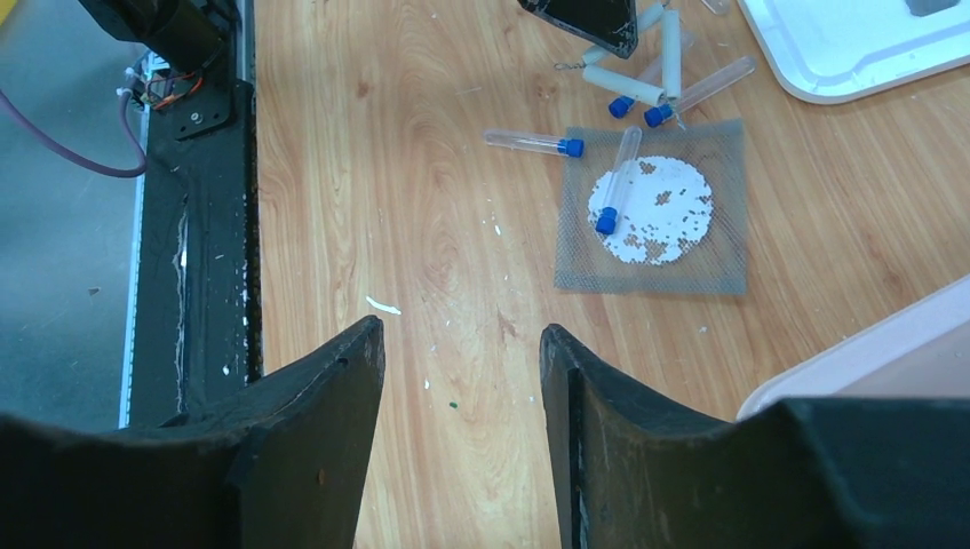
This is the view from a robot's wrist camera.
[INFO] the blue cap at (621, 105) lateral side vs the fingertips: right
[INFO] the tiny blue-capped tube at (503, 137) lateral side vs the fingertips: right
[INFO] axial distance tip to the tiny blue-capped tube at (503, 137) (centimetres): 25.0
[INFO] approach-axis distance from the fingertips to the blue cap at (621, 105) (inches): 9.7
